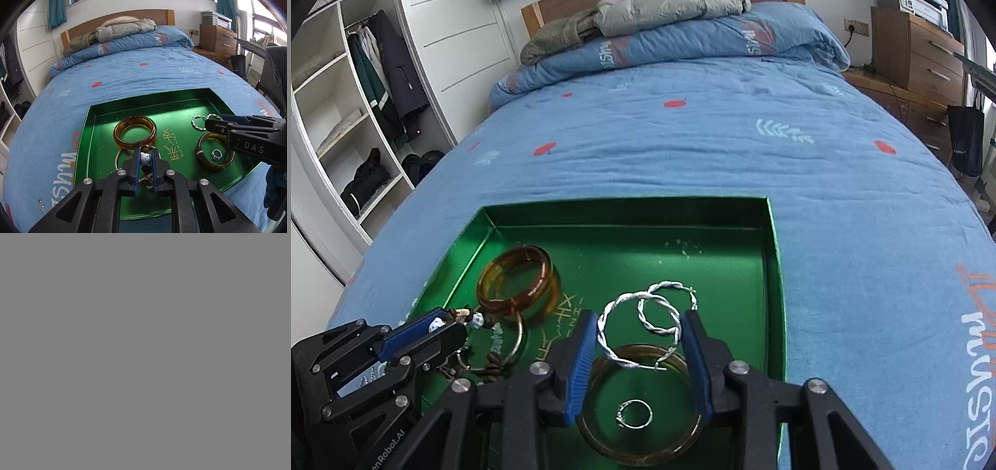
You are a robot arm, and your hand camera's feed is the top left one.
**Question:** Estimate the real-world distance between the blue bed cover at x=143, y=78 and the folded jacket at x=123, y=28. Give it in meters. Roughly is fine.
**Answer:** Around 0.79 m.

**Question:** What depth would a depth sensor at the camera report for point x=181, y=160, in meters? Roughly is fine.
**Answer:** It's roughly 0.16 m from the lens.

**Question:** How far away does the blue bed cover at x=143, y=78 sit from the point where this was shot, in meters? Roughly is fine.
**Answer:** It's roughly 0.36 m from the lens.

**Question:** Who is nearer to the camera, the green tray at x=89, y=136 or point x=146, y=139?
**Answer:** Point x=146, y=139 sits closer.

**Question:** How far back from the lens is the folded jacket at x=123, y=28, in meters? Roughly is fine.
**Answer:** Depth: 0.71 m.

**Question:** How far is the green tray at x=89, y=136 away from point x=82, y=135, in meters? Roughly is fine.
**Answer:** About 0.03 m apart.

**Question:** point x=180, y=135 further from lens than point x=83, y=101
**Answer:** nope

